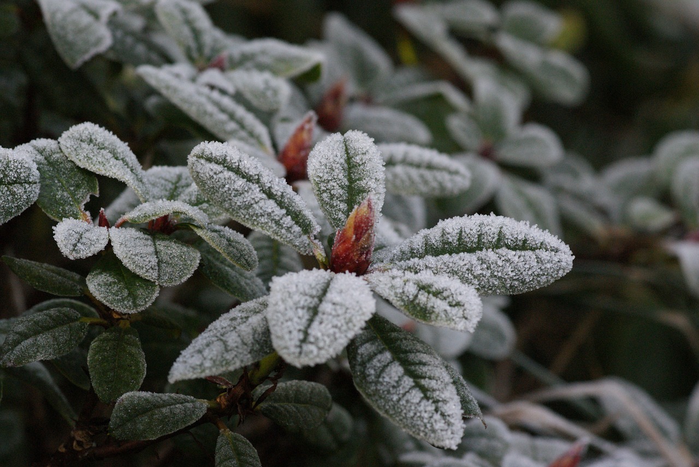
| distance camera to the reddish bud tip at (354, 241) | 19.4 centimeters |
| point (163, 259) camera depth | 19.4 centimeters |
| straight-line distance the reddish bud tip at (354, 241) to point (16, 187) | 7.9 centimeters |
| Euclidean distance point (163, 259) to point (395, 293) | 5.4 centimeters |
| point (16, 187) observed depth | 19.6 centimeters |
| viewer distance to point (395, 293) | 18.6 centimeters |
